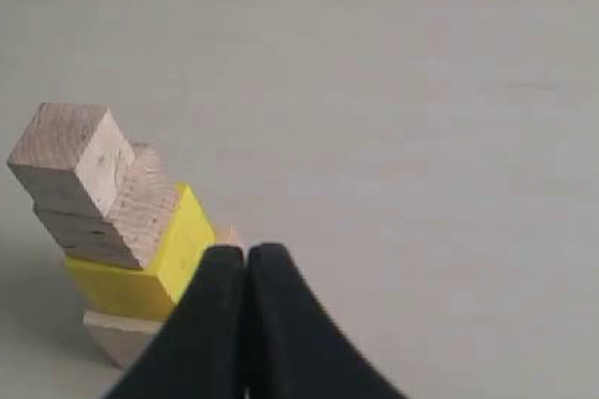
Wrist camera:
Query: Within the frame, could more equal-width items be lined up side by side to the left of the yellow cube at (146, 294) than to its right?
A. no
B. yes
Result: A
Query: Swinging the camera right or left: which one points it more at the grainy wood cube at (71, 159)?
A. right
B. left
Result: B
